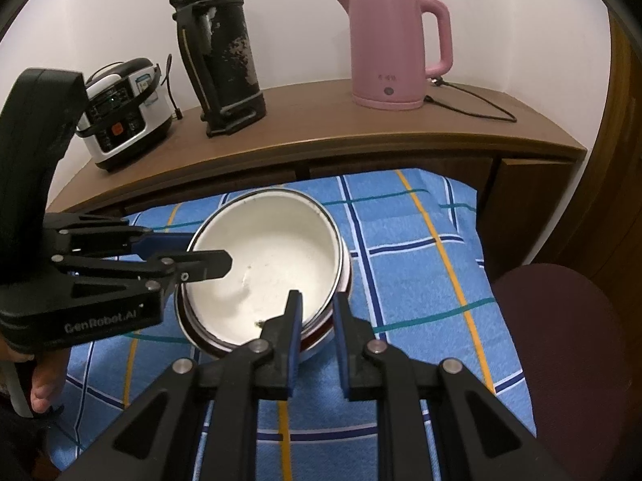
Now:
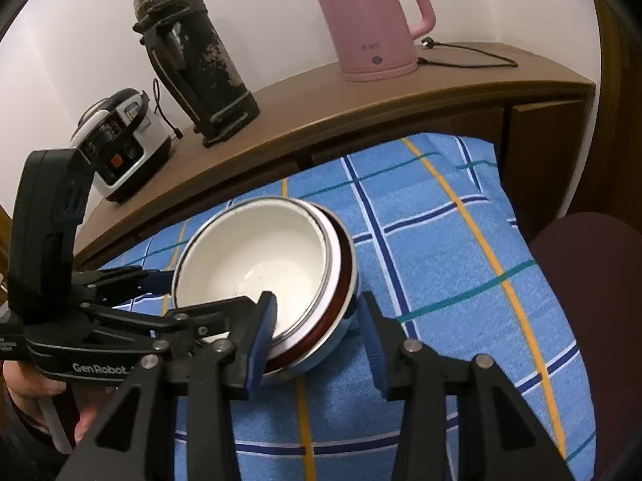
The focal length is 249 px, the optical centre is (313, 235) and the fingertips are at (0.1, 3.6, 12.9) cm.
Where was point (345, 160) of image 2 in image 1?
[341, 180]
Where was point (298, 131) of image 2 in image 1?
[304, 143]
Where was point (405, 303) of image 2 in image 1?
[381, 317]
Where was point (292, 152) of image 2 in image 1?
[293, 162]
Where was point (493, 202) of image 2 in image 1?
[467, 243]
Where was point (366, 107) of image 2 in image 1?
[370, 135]
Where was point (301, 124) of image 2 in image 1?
[307, 138]
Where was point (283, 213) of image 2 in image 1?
[301, 210]
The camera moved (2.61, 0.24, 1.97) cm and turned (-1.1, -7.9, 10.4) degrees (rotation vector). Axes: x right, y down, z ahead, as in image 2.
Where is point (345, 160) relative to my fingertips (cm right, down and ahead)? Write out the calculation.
Match in image 1: (341, 180)
Lens distortion: small
Without the rotation = (341, 180) rotated by (1.1, 7.9, -10.4) degrees = (365, 166)
Disparity in x = 365 − 345 = 20 px
Pixels from centre = 365 − 313 = 52 px
Depth = (focal length × move right − pixels from centre × move ahead) ÷ disparity = (249 × 2.61 − 52 × 1.97) ÷ 20 = (649.89 − 102.44) ÷ 20 = 547.45 ÷ 20 = 27.4 cm
Right of the camera ≈ 3.7 cm
Down from the camera ≈ -8.6 cm
Offset = (right, down, depth) − fingertips = (3.7, -8.6, 27.4) − (0.1, 3.6, 12.9) = (3.6, -12.2, 14.5) cm
Between the fingers? no
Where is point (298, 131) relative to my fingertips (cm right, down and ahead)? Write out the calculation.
Match in image 1: (304, 143)
Lens distortion: small
Without the rotation = (304, 143) rotated by (1.1, 7.9, -10.4) degrees = (321, 138)
Disparity in x = 321 − 298 = 23 px
Pixels from centre = 321 − 313 = 8 px
Depth = (focal length × move right − pixels from centre × move ahead) ÷ disparity = (249 × 2.61 − 8 × 1.97) ÷ 23 = (649.89 − 15.76) ÷ 23 = 634.13 ÷ 23 = 27.6 cm
Right of the camera ≈ -1.7 cm
Down from the camera ≈ -12.4 cm
Offset = (right, down, depth) − fingertips = (-1.7, -12.4, 27.6) − (0.1, 3.6, 12.9) = (-1.8, -16.0, 14.7) cm
Between the fingers? no
